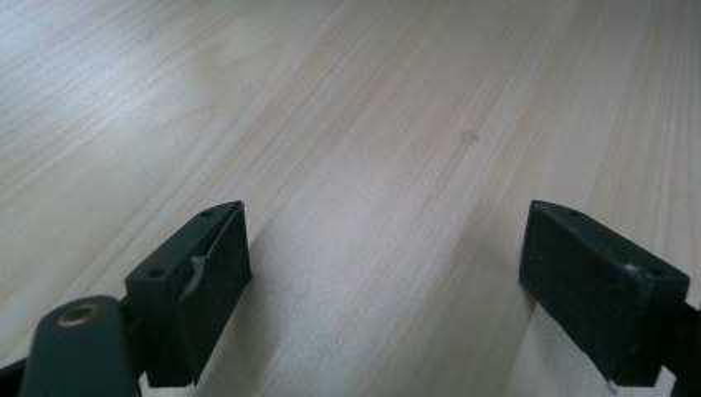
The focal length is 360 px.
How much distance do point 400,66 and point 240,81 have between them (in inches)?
2.54

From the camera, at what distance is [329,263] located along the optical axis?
0.105 metres

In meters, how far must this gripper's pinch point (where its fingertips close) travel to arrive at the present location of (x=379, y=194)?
0.009

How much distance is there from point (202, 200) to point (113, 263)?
0.100 ft

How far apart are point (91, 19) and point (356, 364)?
0.180m

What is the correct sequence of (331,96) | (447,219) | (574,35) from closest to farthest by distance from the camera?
(447,219)
(331,96)
(574,35)

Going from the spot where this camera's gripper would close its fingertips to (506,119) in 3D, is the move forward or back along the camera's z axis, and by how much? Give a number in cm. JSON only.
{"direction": "forward", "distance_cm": 2.1}

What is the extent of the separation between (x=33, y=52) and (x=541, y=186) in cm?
20.4

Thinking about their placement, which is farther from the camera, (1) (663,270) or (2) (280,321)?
(2) (280,321)

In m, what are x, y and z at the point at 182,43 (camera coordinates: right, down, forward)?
(-0.070, -0.065, 0.150)

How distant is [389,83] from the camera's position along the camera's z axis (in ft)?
0.463

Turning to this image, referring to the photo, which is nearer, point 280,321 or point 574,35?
point 280,321

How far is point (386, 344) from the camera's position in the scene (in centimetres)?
9.4

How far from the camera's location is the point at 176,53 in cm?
14.7

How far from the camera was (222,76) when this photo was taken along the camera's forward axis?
14.1 cm

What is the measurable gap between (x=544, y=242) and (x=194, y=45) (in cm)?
15.0

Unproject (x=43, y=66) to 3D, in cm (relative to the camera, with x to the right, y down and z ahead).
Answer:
(-12.2, -5.2, 14.2)

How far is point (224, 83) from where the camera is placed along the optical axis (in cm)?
13.9

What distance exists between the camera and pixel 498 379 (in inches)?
3.56

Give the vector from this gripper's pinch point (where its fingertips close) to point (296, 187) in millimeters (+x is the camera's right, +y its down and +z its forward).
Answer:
(-28, -10, 5)

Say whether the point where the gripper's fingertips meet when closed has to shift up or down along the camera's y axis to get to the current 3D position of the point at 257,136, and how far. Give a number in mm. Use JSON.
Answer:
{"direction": "up", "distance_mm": 28}

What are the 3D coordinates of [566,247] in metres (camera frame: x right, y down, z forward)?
(0.046, 0.011, 0.076)

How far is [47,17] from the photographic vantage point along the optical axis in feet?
0.514

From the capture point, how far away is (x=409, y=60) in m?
0.148

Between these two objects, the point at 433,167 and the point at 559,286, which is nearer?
the point at 559,286

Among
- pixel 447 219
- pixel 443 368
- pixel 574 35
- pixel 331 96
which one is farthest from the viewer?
pixel 574 35

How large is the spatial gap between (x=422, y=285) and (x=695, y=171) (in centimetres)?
10.7
